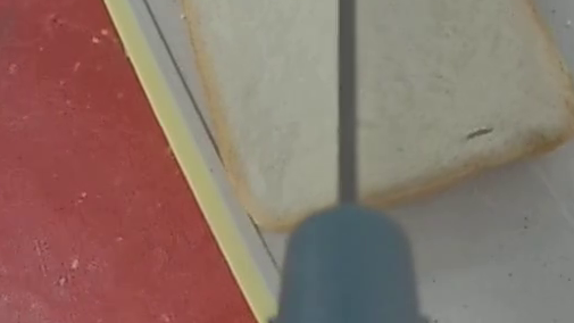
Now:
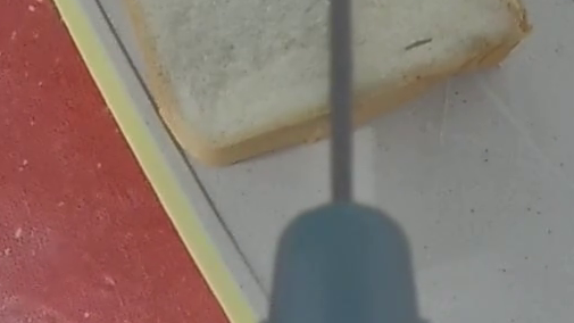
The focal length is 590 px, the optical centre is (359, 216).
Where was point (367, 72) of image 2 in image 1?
[429, 157]
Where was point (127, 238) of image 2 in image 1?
[184, 278]
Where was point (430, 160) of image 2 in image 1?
[474, 225]
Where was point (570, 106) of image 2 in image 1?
out of view
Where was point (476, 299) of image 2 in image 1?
out of view
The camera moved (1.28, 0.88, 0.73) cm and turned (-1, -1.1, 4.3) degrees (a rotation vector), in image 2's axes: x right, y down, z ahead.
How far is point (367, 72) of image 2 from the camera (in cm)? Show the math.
In image 1: (429, 157)
Lens distortion: small
Corrected for the turn = (429, 157) rotated by (1, 1.1, -4.3) degrees = (436, 141)
Parallax in x = 436 - 367 = 69 px
Pixels from centre = 436 - 359 = 77 px
Depth = (focal length × move right - pixels from centre × move ahead) / parallax = (590 × 1.28 - 77 × 0.73) / 69 = (755.2 - 56.21) / 69 = 698.99 / 69 = 10.1 cm
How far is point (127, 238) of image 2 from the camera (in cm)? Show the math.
In image 1: (184, 278)
Lens distortion: too large to triangulate
Estimated depth ≈ 11.0 cm
